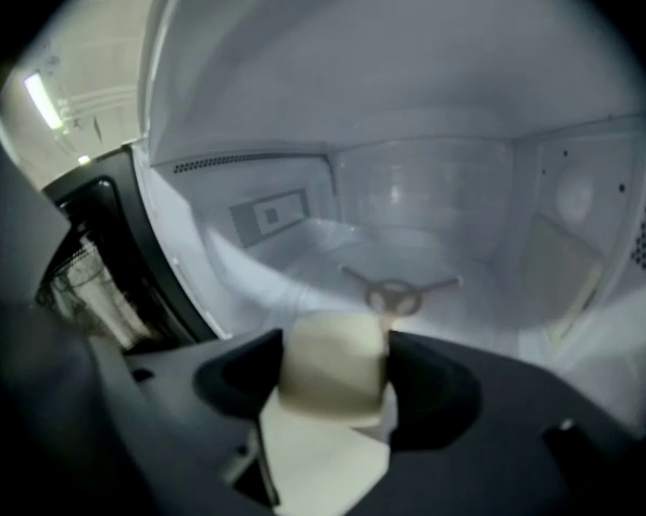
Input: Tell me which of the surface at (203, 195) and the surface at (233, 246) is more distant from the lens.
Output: The surface at (233, 246)
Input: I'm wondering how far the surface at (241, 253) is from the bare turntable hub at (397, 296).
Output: Approx. 188 millimeters
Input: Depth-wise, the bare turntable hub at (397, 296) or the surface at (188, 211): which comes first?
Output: The surface at (188, 211)
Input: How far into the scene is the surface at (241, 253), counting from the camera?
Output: Approx. 183 millimeters
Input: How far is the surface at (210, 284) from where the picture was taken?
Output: Approx. 142 millimeters
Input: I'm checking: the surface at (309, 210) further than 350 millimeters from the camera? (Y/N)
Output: N
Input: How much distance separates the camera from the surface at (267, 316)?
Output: Approx. 181 millimeters
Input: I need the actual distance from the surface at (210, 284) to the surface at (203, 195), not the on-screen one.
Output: Approx. 85 millimeters
